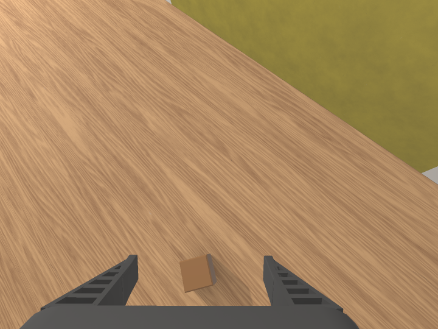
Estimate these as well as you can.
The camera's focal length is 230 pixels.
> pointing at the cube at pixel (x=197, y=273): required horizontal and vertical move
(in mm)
7 mm left and 38 mm down
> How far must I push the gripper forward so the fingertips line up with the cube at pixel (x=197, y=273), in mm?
about 51 mm
